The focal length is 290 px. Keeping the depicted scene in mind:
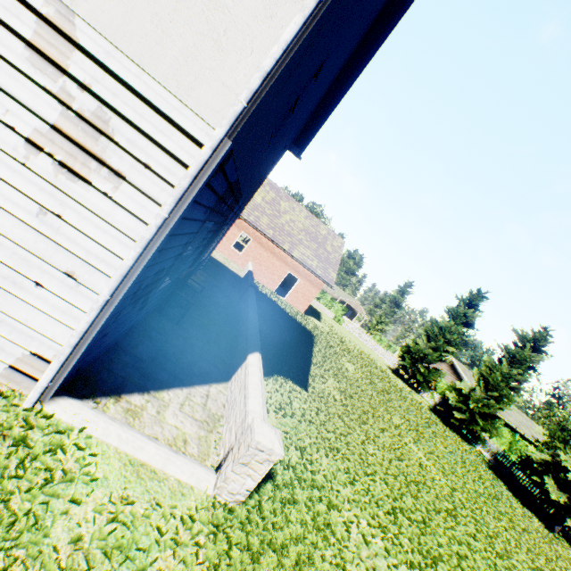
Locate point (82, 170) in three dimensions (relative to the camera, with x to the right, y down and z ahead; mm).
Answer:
(-1966, -1111, 2766)

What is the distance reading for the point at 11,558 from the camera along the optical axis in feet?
6.75

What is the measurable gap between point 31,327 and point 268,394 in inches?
203

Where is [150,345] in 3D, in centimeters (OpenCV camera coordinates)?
(-258, 115, 546)

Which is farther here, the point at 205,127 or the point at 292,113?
the point at 292,113

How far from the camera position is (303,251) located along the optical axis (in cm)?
2423

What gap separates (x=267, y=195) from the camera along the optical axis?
2527 cm

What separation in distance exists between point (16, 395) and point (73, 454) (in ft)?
2.90

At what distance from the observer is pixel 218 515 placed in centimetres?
332

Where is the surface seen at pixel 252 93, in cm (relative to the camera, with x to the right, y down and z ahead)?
(-32, -182, 270)

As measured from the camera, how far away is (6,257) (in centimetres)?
283

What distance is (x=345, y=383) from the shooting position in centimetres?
1294

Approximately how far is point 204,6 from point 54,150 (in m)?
1.93

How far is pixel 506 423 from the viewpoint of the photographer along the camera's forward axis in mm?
34000

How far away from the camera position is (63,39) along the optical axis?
2547 millimetres

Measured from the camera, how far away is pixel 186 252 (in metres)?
5.48

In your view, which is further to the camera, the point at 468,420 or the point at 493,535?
the point at 468,420

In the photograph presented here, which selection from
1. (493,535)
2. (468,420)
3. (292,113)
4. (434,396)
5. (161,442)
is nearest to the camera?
(161,442)

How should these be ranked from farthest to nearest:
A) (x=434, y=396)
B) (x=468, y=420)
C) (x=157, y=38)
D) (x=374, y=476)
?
(x=434, y=396) → (x=468, y=420) → (x=374, y=476) → (x=157, y=38)

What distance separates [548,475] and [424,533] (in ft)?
50.3

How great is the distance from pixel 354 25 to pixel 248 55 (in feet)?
13.2

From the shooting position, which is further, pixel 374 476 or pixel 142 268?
pixel 374 476

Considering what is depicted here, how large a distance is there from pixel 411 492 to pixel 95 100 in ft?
33.4
